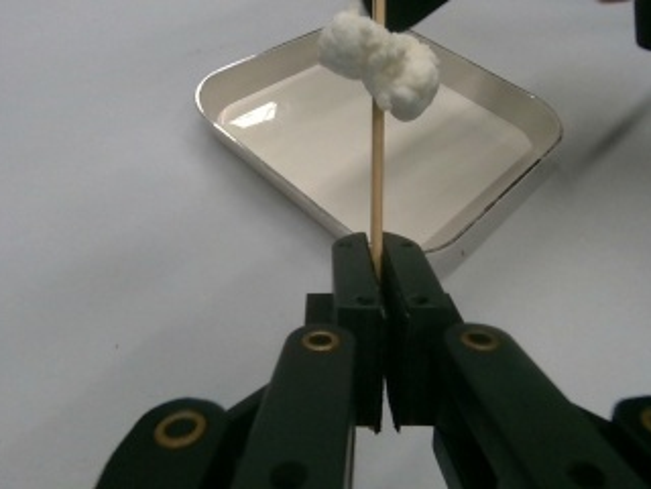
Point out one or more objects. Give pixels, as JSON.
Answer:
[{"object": "skewer", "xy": [379, 174]}, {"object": "lumps", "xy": [381, 60]}]

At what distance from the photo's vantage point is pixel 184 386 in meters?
0.15

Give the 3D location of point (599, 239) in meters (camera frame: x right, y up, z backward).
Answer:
(0.129, 0.002, -0.207)

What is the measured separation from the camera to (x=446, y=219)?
7.99 inches

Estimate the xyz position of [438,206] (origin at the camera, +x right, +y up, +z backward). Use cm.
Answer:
(5.3, 1.8, -20.7)

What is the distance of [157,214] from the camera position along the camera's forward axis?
0.629ft

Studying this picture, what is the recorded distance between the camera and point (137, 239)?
0.18m

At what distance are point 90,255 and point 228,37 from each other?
18.1 centimetres

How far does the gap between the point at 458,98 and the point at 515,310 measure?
0.465 ft

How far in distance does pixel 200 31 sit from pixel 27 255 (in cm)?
18.8

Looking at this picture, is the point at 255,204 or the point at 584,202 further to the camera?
the point at 584,202

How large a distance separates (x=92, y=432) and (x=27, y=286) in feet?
0.21

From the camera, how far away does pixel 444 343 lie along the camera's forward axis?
68mm

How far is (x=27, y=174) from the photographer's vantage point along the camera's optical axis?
0.20 metres

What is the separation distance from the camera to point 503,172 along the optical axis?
22.7 cm

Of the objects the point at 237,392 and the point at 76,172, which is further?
the point at 76,172

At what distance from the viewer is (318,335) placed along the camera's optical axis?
2.84 inches

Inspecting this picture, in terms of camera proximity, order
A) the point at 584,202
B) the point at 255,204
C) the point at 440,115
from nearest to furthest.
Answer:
1. the point at 255,204
2. the point at 584,202
3. the point at 440,115
